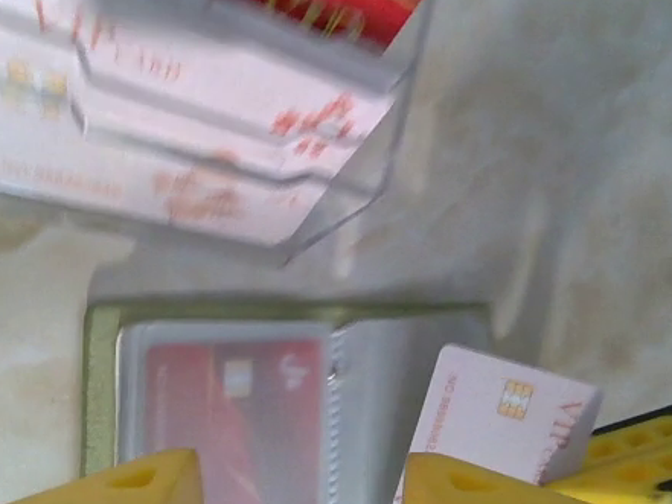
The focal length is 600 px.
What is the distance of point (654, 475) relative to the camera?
0.179m

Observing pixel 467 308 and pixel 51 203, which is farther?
pixel 467 308

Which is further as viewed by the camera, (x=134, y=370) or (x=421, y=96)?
(x=421, y=96)

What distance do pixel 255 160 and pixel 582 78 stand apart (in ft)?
0.675

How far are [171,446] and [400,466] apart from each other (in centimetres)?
8.3

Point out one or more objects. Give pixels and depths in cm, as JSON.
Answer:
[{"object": "thin red plastic card", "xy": [229, 427], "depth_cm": 16.5}]

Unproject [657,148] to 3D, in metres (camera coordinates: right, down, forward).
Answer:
(0.173, -0.056, 0.333)

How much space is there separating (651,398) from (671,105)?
16.1 cm

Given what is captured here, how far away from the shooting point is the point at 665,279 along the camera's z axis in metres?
0.335

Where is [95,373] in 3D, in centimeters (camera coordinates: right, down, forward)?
(-6.3, 3.2, 15.3)

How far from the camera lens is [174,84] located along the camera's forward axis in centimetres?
12.7

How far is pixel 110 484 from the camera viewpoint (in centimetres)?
7.5

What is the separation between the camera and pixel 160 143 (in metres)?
0.138

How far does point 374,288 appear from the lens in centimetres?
21.3

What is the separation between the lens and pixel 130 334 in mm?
158

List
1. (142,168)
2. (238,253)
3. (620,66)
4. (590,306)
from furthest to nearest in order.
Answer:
1. (620,66)
2. (590,306)
3. (238,253)
4. (142,168)

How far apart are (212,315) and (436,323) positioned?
0.285 ft

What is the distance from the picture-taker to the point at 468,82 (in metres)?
0.245
